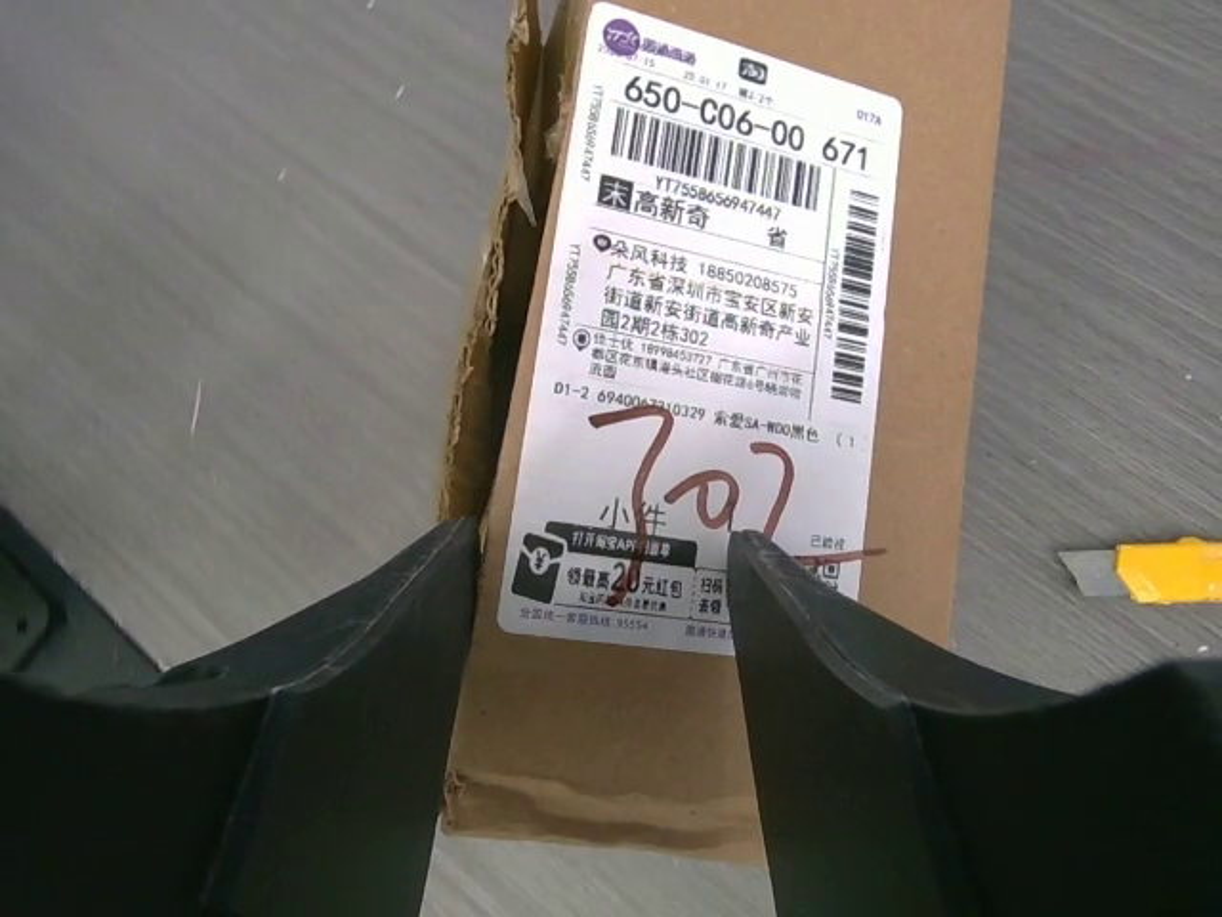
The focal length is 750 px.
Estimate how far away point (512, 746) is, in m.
0.144
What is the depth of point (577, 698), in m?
0.147
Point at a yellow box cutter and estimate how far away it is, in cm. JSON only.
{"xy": [1180, 572], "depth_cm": 28.1}
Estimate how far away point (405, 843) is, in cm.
10.2
